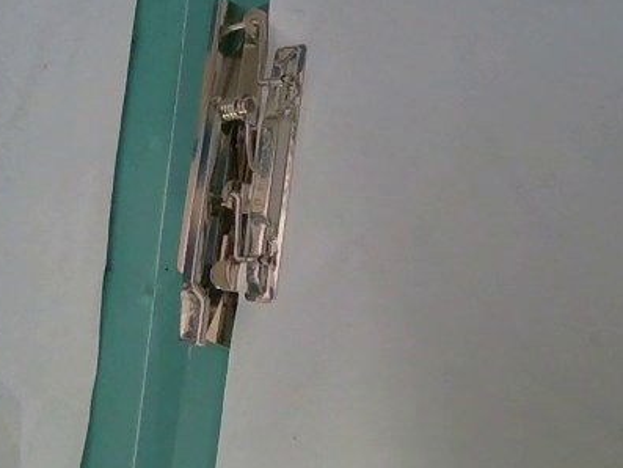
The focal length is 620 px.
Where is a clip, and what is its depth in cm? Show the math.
Location: (240, 195)
Endpoints: (217, 343), (265, 12)
Size in pixels = √((265 − 217)² + (343 − 12)²) = 334 px
True size ≈ 9.6 cm
Depth = focal length × true size ÷ size in pixels = 620 × 9.6 ÷ 334 = 17.8 cm
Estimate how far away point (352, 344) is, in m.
0.15
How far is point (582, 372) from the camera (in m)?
0.13
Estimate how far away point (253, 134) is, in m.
0.17
